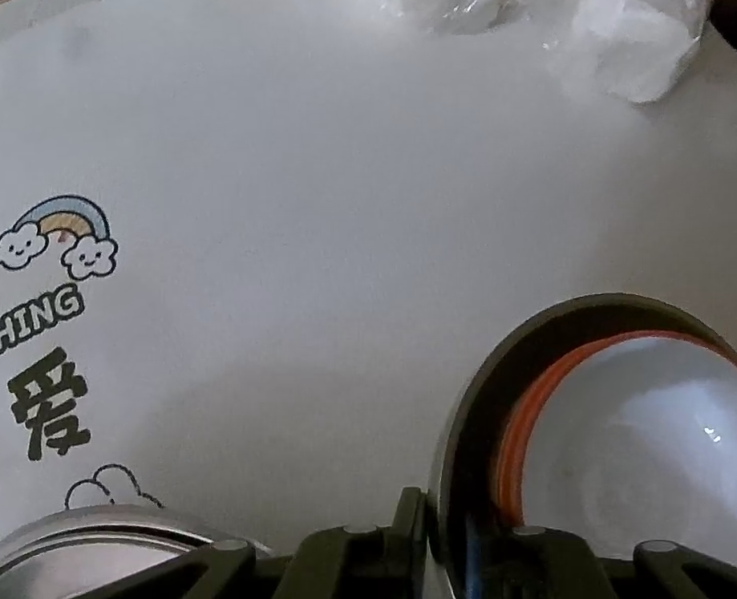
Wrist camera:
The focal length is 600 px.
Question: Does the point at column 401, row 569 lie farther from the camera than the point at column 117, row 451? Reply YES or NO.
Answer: NO

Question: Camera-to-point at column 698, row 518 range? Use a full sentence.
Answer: The point at column 698, row 518 has a depth from the camera of 0.149 m.

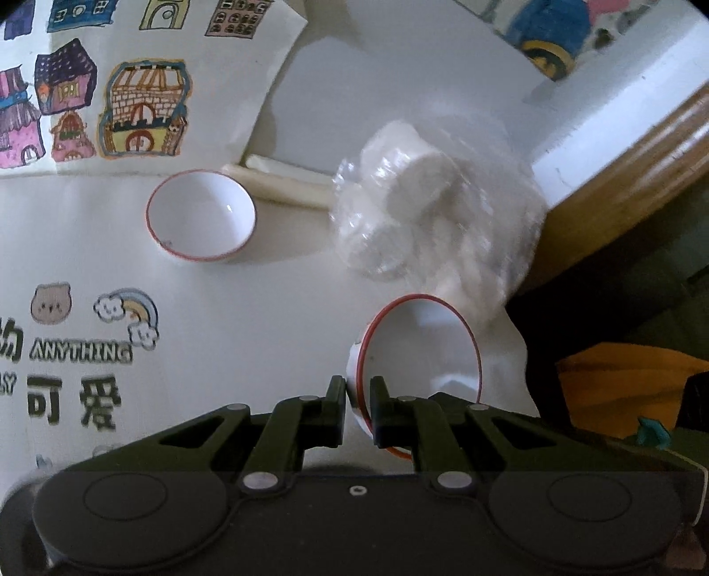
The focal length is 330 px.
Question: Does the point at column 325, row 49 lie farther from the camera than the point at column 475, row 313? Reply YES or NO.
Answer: NO

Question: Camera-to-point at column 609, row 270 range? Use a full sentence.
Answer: The point at column 609, row 270 has a depth from the camera of 0.354 m.

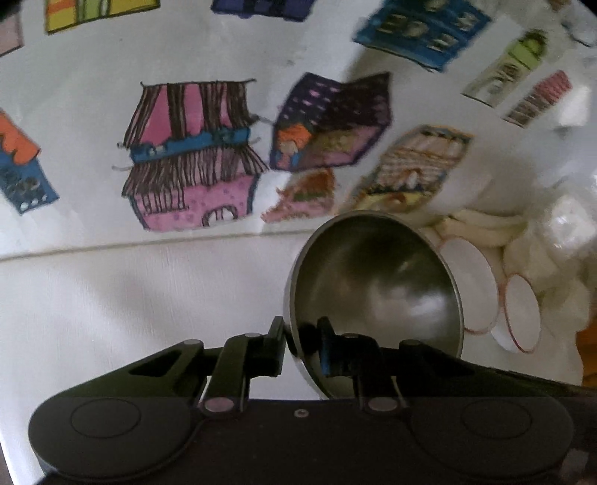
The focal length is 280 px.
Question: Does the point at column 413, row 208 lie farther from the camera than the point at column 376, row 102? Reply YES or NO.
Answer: YES

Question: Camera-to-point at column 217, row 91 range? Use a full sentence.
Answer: The point at column 217, row 91 has a depth from the camera of 0.092 m.

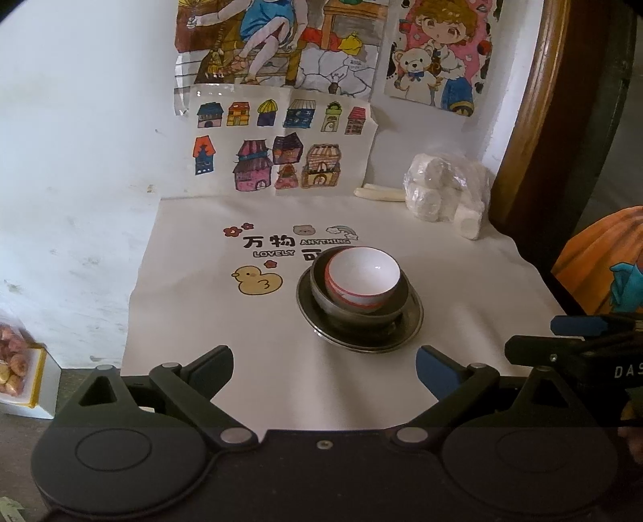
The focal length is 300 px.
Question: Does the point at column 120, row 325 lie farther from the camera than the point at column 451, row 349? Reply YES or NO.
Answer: YES

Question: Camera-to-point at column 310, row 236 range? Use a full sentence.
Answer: The point at column 310, row 236 has a depth from the camera of 0.532 m.

